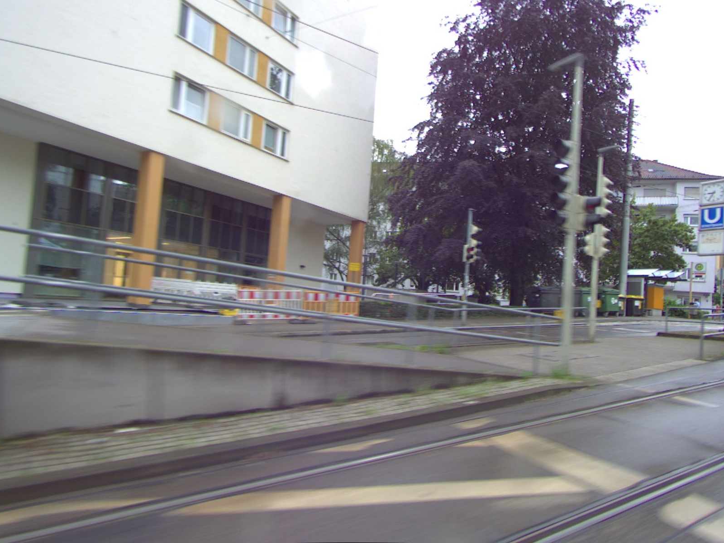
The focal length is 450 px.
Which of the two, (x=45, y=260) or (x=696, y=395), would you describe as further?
(x=45, y=260)

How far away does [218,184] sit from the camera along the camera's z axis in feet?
61.5

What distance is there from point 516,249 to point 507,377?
16.6 metres

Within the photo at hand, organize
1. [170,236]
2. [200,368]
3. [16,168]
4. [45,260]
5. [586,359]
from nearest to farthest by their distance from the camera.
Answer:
[200,368] → [586,359] → [16,168] → [45,260] → [170,236]

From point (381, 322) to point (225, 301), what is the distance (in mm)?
7179

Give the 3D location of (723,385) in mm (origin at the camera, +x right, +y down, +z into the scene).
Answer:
(5844, 1777, 7279)

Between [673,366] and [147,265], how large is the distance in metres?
15.3

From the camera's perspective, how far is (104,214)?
17.1 m

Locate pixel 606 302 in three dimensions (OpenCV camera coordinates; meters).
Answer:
(12.57, 1.56, 23.11)

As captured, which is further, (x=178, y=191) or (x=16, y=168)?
(x=178, y=191)

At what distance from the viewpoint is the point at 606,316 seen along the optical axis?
21.6 metres

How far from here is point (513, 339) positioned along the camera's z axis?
13.3 metres

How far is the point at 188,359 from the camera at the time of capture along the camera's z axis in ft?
18.6

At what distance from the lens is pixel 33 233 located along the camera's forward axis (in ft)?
49.8

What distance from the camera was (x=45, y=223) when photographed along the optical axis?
15477 millimetres

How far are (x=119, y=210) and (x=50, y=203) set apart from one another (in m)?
2.44

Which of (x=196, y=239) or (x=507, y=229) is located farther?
(x=507, y=229)

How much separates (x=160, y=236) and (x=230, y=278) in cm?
455

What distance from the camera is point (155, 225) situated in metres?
15.7

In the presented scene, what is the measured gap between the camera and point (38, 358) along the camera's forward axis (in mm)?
4593

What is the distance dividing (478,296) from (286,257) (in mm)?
17663

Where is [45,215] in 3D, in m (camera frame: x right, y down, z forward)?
(-11.13, -1.90, 15.49)

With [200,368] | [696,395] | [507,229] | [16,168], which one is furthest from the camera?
[507,229]
